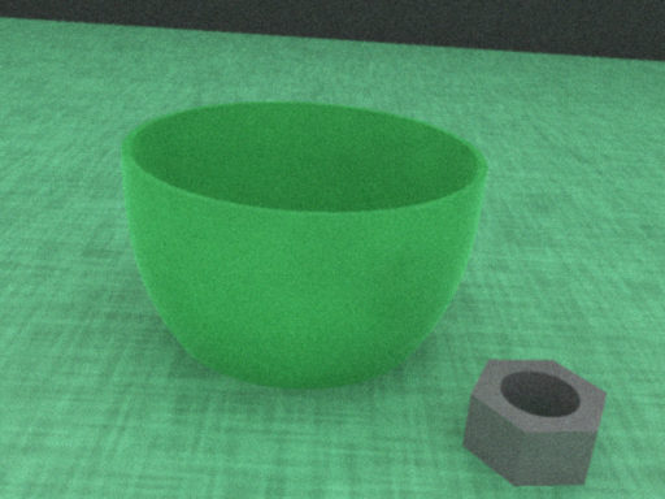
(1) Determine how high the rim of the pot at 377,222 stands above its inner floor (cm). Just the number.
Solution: 6.8
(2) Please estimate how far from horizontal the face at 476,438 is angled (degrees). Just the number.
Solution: 90
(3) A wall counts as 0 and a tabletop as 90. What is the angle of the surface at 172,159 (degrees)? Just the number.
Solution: 3
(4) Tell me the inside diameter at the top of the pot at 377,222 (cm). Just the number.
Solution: 12.6
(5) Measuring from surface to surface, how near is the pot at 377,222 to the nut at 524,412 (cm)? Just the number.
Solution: 2.5
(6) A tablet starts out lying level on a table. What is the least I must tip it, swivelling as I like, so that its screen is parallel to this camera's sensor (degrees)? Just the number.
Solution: 65
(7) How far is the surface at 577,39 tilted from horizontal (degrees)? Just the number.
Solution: 90
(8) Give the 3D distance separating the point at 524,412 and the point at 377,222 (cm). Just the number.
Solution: 7.2
